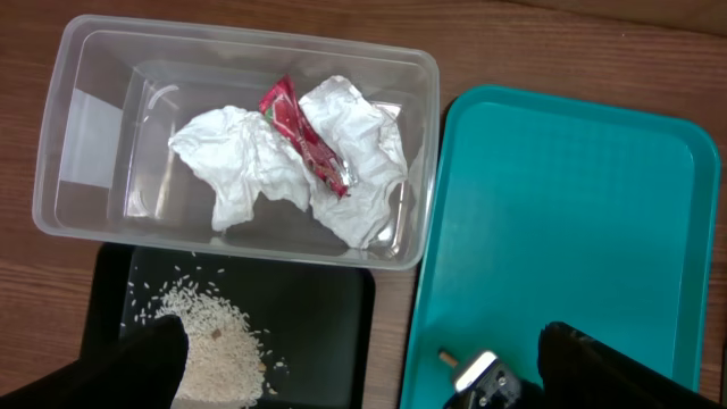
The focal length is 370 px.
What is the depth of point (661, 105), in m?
0.42
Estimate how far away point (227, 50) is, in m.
0.33
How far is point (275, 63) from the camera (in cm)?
34.6
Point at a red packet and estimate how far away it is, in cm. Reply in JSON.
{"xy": [281, 111], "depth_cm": 36.4}
